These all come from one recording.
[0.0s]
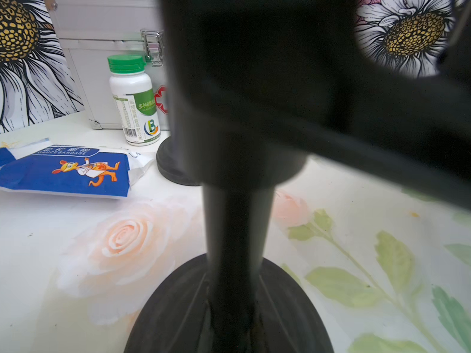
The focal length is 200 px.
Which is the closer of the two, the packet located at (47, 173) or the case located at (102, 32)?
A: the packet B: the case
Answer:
A
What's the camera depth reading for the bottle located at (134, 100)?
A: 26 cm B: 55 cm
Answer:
A
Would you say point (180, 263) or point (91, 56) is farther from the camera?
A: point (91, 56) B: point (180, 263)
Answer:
A
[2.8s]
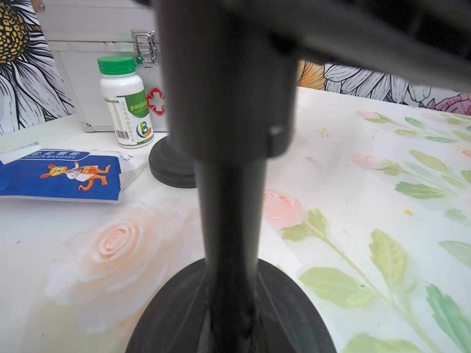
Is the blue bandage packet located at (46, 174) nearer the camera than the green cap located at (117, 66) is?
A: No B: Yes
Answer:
B
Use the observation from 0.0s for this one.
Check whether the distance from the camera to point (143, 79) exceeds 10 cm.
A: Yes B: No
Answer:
A
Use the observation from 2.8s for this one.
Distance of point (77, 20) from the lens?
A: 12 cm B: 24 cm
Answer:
B
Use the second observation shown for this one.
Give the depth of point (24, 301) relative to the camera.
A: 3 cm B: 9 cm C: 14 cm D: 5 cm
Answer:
C
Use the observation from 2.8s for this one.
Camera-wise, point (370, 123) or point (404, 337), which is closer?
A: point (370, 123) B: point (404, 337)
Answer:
B
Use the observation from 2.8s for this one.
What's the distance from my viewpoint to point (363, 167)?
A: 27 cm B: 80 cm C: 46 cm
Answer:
A
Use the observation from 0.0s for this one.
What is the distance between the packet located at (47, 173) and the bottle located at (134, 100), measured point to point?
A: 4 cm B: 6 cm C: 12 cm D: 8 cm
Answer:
C
